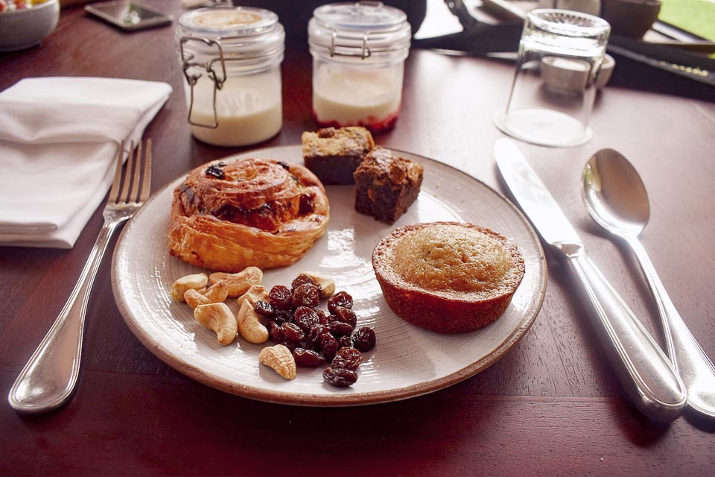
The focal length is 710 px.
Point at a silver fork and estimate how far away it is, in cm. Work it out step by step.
Pixel: (70, 323)
Edges: (32, 410), (148, 139)
Apparent size = √((148 - 32)² + (410 - 139)²) = 295 px
Actual size ≈ 13.5 cm
Distance = focal length × actual size / apparent size = 710 × 13.5 / 295 = 32.5 cm
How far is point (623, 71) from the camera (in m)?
0.664
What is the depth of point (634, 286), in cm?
39.2
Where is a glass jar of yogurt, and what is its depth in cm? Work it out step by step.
Pixel: (232, 74)
Edges: (224, 7), (239, 145)
Apparent size = √((239 - 224)² + (145 - 7)²) = 139 px
Actual size ≈ 10.0 cm
Distance = focal length × actual size / apparent size = 710 × 10.0 / 139 = 51.1 cm
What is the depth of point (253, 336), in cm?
33.2
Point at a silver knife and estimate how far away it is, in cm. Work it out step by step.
Pixel: (605, 301)
Edges: (498, 140), (675, 417)
Apparent size = √((675 - 498)² + (417 - 140)²) = 329 px
Actual size ≈ 16.0 cm
Distance = focal length × actual size / apparent size = 710 × 16.0 / 329 = 34.5 cm
